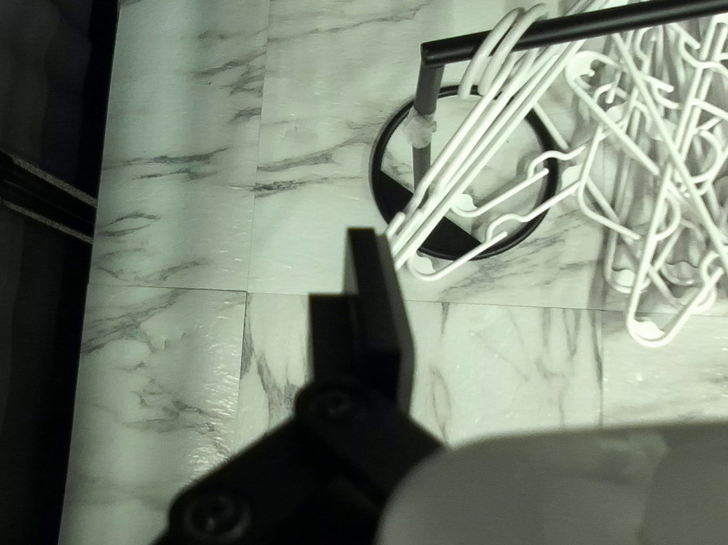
What is the distance between the camera and the rack at pixel (660,12)? Answer: I'd say 35.1 centimeters.
Is the spot at pixel (282,364) nearer than 40 centimeters to the camera or not? (yes/no) Answer: No
Q: distance between the spot at pixel (218,500) and the rack at pixel (660,12)? Answer: Looks like 32.6 centimeters.
